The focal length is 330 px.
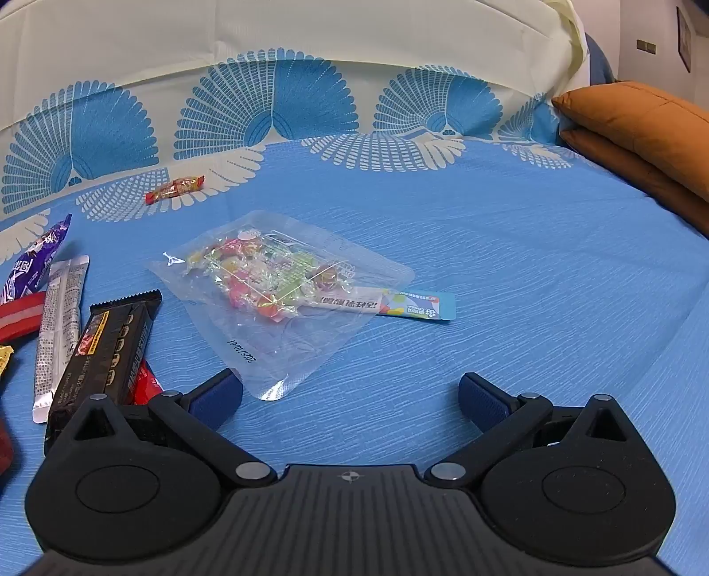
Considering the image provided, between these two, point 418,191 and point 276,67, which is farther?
point 276,67

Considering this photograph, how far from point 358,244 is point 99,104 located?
0.45 metres

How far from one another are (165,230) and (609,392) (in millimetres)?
337

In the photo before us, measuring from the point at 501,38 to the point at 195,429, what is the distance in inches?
33.10

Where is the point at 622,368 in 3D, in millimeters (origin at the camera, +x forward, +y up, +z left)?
(140, -41, -156)

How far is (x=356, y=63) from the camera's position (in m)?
0.45

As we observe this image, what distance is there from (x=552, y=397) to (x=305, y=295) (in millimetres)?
142

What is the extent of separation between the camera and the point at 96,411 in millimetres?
70

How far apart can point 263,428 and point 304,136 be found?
0.46 metres

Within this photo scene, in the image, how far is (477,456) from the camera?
0.06 meters

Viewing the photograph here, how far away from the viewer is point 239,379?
0.13 metres

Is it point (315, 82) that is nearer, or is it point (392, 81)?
point (315, 82)

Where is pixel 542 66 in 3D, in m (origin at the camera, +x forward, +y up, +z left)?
(0.574, 0.578, -0.478)

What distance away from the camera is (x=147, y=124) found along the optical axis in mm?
364

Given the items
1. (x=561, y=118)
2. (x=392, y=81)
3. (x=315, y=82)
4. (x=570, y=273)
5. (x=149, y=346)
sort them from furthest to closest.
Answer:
(x=561, y=118) → (x=392, y=81) → (x=315, y=82) → (x=570, y=273) → (x=149, y=346)

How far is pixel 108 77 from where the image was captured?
0.983ft

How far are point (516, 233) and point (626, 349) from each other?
137mm

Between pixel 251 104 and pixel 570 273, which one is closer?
pixel 570 273

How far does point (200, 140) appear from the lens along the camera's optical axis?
0.41 m

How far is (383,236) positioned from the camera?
23.8 centimetres

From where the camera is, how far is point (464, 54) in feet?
1.64

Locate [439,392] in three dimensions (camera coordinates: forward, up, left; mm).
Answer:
(137, -42, -38)

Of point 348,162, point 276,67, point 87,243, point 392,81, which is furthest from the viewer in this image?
point 392,81
